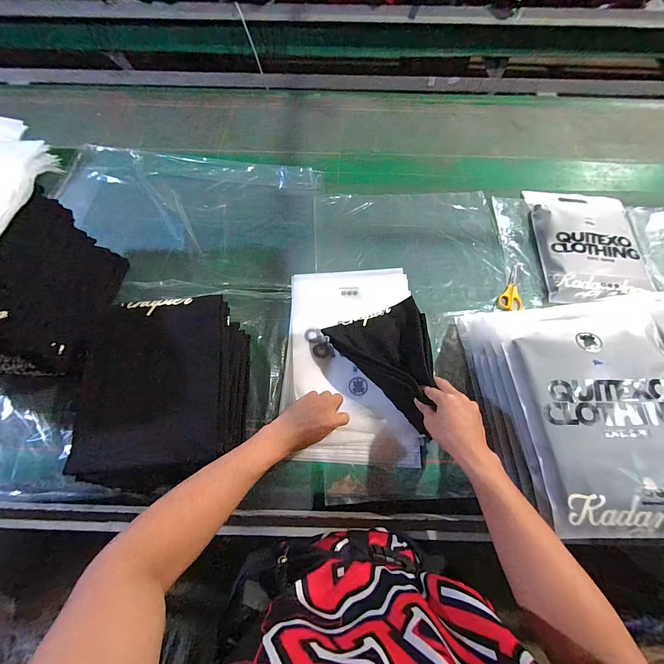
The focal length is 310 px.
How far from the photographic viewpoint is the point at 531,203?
0.810m

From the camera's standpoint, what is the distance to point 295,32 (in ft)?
5.202

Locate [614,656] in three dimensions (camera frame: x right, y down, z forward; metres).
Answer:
(0.259, 0.297, 0.283)

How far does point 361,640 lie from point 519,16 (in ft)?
7.126

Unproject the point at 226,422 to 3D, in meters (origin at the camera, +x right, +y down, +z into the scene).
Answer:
(-0.189, 0.163, 0.556)

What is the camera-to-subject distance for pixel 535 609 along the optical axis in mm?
342

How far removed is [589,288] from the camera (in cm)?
67.1

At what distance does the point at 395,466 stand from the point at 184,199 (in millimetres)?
844

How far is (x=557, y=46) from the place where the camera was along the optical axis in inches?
58.09

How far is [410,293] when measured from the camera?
0.679 meters

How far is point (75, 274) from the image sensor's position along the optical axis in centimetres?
60.6

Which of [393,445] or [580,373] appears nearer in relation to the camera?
[580,373]

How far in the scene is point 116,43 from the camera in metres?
1.101

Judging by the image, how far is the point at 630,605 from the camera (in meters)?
1.254

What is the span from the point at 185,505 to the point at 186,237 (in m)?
0.651

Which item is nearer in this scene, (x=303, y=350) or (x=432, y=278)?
(x=303, y=350)

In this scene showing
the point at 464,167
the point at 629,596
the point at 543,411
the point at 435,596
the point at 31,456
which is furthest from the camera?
the point at 629,596

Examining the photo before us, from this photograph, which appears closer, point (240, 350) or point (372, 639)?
point (372, 639)

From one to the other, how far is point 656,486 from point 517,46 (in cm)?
197.4

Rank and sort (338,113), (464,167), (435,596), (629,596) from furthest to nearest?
(629,596) → (338,113) → (464,167) → (435,596)

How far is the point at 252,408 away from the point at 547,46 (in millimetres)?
2117

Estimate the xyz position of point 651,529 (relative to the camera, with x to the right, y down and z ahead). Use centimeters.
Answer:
(39.1, 24.2, 37.9)

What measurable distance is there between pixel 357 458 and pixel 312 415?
0.427 feet
